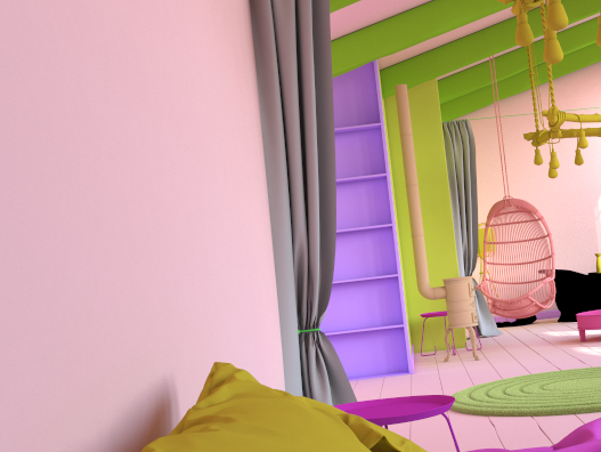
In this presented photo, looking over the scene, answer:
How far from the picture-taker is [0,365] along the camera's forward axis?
1.58 metres

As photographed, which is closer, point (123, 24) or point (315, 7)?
point (123, 24)

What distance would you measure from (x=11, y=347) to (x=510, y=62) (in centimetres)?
1151

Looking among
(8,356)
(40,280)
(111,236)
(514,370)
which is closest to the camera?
(8,356)

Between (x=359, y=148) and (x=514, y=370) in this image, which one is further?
(x=359, y=148)

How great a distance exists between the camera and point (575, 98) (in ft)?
47.8

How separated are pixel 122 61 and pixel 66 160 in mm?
572

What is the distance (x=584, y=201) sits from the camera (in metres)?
14.5

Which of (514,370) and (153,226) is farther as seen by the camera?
(514,370)

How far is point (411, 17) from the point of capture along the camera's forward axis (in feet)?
28.2

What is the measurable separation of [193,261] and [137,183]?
0.56 m

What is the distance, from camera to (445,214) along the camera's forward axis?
1147 centimetres

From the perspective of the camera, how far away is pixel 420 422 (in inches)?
251

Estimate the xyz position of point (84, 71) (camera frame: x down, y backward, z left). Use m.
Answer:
(-0.33, -2.20, 0.45)

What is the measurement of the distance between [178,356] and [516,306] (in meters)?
8.30

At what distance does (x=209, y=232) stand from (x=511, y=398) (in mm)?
3832

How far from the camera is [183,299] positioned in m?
2.83

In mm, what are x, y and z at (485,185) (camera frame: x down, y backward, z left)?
(-593, -14647, -2700)

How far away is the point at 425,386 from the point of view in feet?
27.0

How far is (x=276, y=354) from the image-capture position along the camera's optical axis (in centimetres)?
447

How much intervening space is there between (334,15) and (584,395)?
11.5ft

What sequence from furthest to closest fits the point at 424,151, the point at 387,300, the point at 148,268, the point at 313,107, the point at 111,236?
1. the point at 424,151
2. the point at 387,300
3. the point at 313,107
4. the point at 148,268
5. the point at 111,236

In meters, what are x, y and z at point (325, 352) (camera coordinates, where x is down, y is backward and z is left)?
(0.60, -4.81, -0.12)
